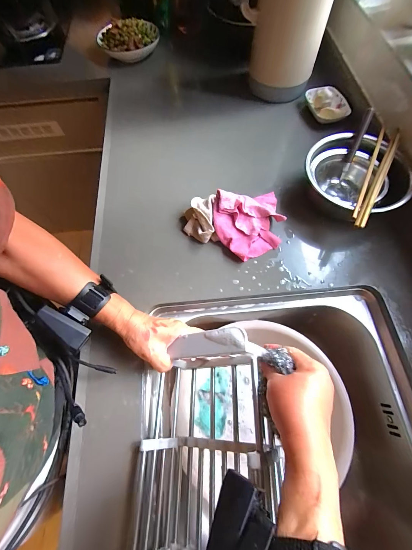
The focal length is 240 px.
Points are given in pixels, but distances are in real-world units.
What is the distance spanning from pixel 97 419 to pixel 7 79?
0.989 metres

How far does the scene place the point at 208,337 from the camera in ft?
1.049

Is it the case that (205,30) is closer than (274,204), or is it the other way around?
(274,204)

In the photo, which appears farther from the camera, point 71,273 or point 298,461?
point 71,273

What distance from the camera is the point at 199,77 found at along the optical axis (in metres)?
0.642

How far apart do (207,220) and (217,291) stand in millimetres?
128

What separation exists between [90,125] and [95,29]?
355 mm

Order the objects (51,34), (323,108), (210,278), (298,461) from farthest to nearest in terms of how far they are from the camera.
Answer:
(51,34) > (323,108) > (210,278) > (298,461)

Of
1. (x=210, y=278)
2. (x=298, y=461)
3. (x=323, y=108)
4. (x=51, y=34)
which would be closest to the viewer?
(x=298, y=461)

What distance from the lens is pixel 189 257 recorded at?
450 millimetres

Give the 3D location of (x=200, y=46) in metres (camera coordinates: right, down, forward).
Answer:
(-0.018, -0.719, 0.775)

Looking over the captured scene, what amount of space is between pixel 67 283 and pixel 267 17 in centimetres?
66.8

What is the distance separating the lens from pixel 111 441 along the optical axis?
336 millimetres

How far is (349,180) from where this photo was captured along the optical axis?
0.494 m

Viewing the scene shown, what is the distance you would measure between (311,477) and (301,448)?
2.0 cm

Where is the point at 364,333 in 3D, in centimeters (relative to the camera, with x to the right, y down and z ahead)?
(27.7, 10.2, 42.9)

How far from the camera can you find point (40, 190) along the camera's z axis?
97.3 centimetres

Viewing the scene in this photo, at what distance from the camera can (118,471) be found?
322mm

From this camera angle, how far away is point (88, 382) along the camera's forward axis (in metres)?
0.363

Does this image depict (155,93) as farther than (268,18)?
Yes

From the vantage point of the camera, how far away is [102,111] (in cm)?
77.0

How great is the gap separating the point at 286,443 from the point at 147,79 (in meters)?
0.871

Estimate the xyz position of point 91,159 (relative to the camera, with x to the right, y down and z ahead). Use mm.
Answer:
(-435, -438, 925)
